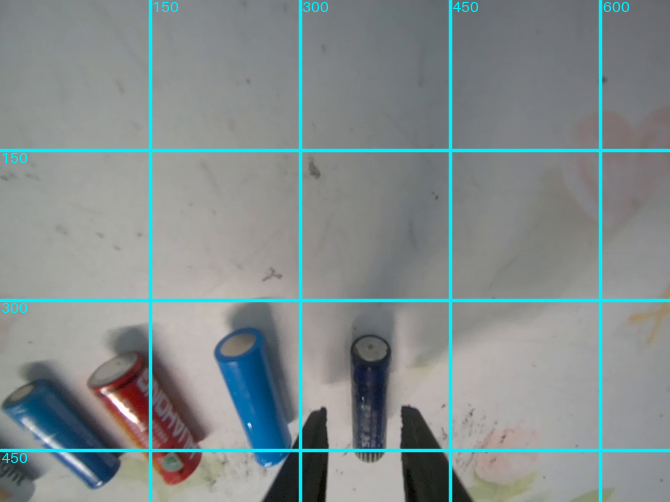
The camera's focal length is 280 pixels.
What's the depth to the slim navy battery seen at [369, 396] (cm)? 9
